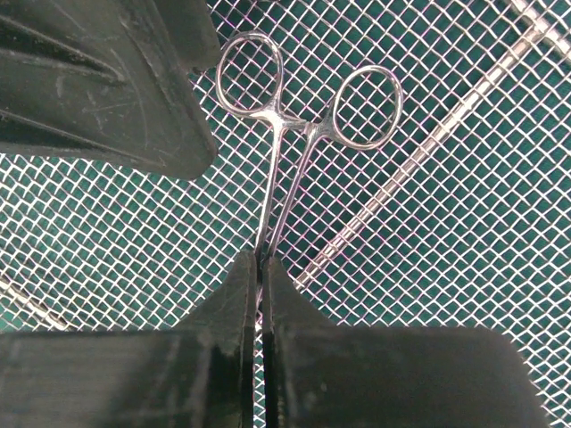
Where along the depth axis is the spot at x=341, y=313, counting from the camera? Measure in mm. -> 180
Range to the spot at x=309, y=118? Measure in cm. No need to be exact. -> 16
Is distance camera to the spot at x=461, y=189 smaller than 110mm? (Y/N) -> N
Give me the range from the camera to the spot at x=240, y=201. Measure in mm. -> 167
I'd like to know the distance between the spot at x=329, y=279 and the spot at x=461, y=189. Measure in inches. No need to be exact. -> 3
